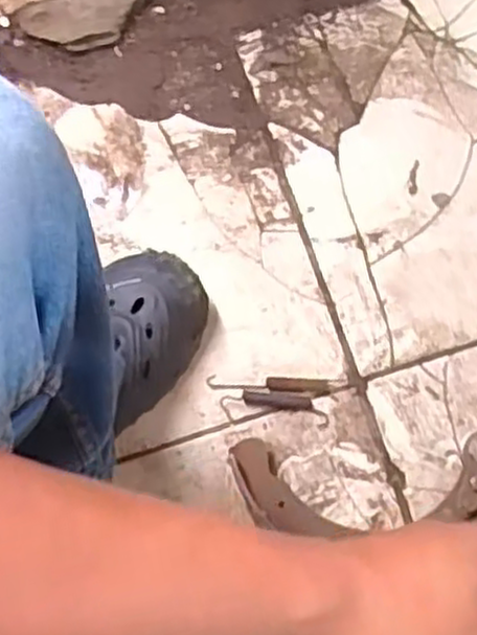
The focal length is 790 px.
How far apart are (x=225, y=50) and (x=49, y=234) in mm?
580

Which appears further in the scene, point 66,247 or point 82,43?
point 82,43

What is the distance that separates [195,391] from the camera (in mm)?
699

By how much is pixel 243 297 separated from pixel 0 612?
489 mm

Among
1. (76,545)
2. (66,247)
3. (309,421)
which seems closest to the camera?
(76,545)

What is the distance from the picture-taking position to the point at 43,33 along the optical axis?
31.33 inches

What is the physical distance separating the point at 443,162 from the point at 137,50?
0.339 metres

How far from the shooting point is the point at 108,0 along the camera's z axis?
802 mm

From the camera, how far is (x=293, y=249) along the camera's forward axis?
0.748 metres

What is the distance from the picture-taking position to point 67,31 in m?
0.796

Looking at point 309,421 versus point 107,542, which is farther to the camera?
point 309,421

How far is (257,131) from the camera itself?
78.5 centimetres

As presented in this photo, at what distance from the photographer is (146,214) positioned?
2.451 ft

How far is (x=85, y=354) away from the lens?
0.467 metres

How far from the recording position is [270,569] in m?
0.302

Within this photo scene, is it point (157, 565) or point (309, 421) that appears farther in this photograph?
point (309, 421)

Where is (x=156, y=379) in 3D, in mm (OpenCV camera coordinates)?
(-68, 50, 672)

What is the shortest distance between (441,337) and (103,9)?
1.569 ft

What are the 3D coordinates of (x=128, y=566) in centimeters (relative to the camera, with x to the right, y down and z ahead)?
(-3.7, 8.3, 28.0)

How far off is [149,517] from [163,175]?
51.7 cm

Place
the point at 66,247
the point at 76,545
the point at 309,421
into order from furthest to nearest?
the point at 309,421
the point at 66,247
the point at 76,545

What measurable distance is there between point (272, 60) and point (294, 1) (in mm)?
75

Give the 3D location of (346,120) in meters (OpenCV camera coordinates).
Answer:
(0.111, -0.203, 0.792)
